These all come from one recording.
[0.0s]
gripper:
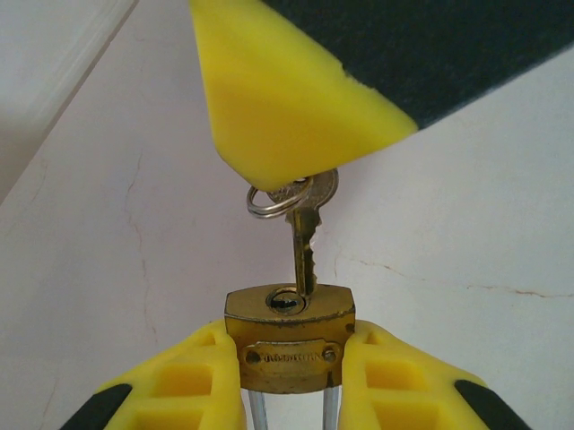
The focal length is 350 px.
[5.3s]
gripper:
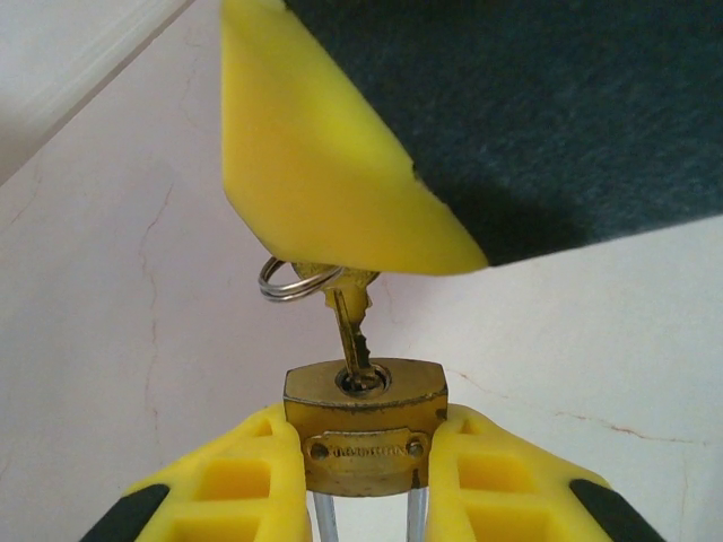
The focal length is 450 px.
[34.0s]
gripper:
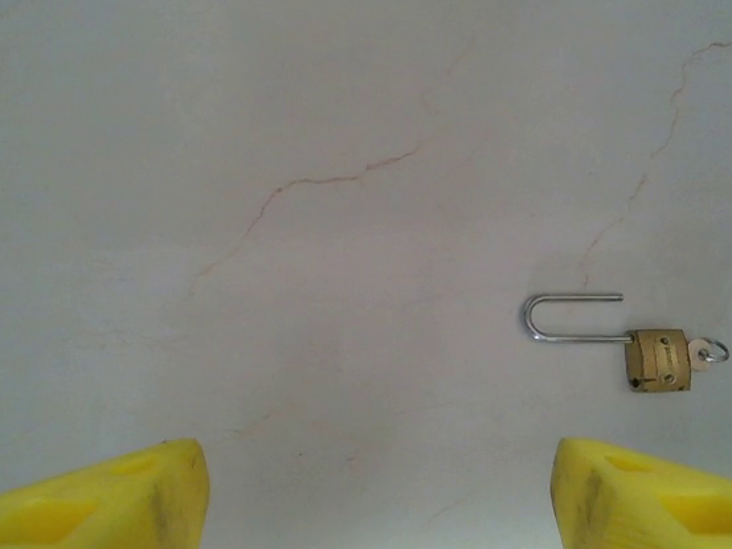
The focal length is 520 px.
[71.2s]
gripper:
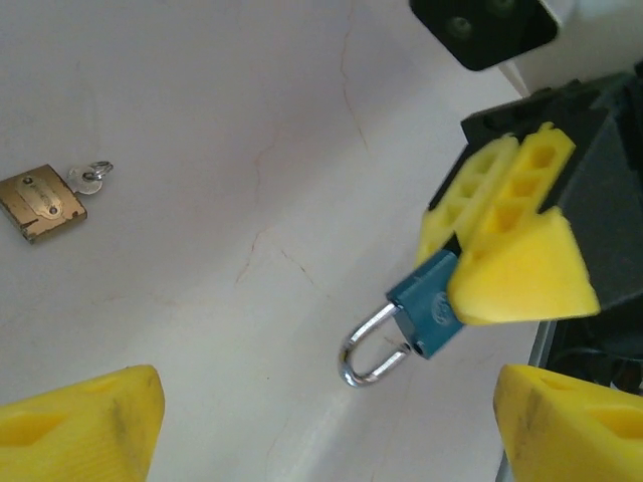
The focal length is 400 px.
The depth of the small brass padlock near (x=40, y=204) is 17 cm.
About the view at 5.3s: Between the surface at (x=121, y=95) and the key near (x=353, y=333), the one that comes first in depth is the key near (x=353, y=333).
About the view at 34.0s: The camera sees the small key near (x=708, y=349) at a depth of 26 cm.
